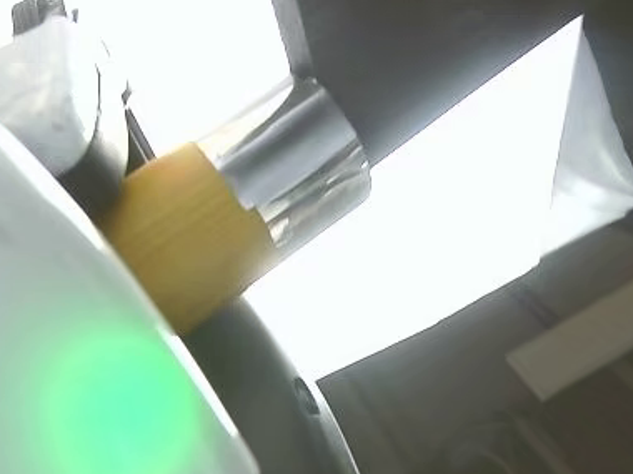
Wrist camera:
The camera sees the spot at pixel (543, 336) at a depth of 183.5 cm.
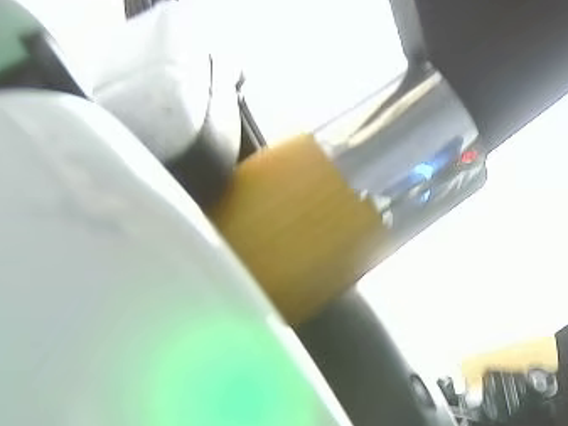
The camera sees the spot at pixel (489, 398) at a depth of 32.8 cm.
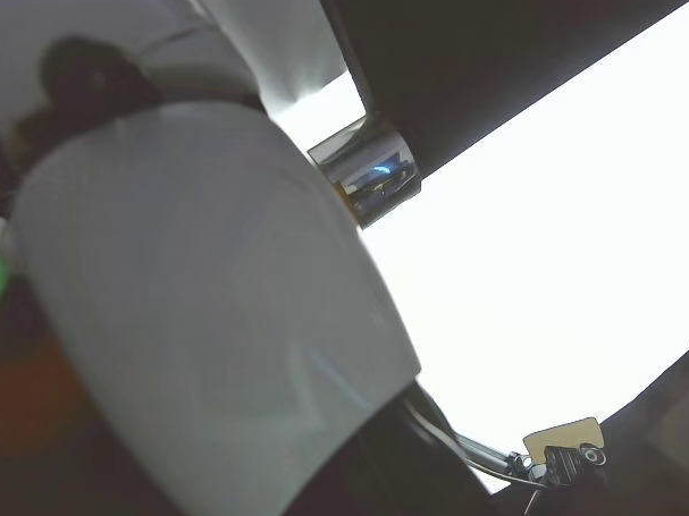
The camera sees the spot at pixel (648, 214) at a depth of 42.6 cm.
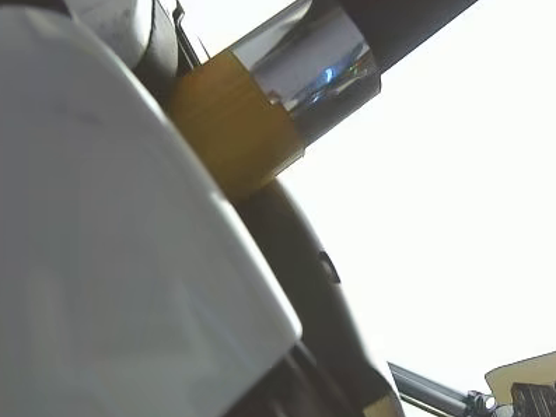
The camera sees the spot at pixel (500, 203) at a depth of 41.8 cm.
